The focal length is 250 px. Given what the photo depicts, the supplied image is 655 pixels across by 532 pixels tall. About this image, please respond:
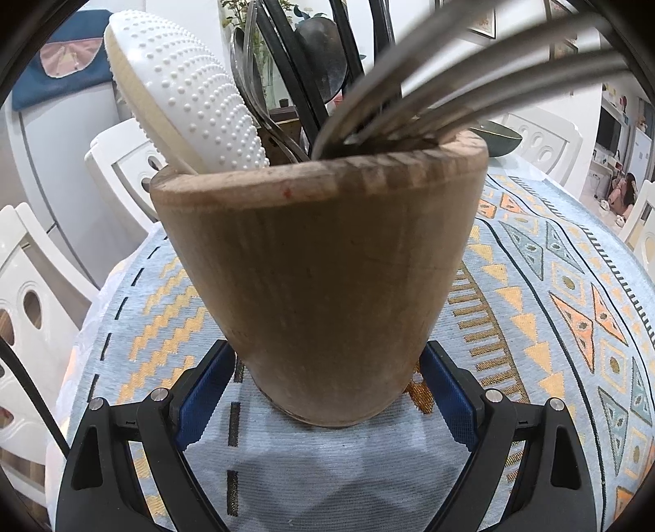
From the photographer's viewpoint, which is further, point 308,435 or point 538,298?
point 538,298

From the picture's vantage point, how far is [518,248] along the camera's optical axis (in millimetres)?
198

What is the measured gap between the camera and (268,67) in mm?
575

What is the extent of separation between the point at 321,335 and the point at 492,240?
0.746ft

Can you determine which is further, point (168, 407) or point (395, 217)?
point (168, 407)

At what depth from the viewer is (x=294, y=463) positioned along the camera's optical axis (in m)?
0.10

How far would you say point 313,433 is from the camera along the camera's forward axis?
0.359 ft

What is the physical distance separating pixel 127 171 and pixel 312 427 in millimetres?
452

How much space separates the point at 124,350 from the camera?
0.462 ft

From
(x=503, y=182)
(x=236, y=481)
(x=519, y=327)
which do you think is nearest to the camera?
(x=236, y=481)

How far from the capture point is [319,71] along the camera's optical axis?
0.258ft

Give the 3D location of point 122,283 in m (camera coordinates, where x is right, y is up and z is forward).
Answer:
(-0.201, -0.009, 0.191)

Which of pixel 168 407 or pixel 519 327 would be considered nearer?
pixel 168 407

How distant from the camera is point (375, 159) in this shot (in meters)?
0.03

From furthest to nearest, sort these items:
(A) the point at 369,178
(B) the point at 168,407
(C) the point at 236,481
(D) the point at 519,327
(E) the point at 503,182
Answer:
(E) the point at 503,182
(D) the point at 519,327
(C) the point at 236,481
(B) the point at 168,407
(A) the point at 369,178

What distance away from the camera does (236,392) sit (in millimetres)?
127

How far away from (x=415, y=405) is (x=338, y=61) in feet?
0.55

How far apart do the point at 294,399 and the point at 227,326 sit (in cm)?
4.1

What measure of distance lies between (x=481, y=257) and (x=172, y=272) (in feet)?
0.91

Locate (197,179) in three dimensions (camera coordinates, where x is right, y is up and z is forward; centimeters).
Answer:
(-2.2, 1.6, 3.7)

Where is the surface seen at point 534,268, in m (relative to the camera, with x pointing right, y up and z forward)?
(0.197, 0.005, 0.178)

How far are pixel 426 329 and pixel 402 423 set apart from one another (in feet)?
0.23

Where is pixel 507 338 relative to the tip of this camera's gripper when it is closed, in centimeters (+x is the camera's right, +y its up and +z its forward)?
(12.3, -0.9, 0.4)

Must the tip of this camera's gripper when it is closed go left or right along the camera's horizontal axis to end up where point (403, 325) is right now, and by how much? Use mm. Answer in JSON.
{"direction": "right", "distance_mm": 19}

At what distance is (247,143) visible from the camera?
0.198 feet

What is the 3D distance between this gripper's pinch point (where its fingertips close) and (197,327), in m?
0.09

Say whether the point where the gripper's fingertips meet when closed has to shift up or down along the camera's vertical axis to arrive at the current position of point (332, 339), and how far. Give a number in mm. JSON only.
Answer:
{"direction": "up", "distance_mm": 20}
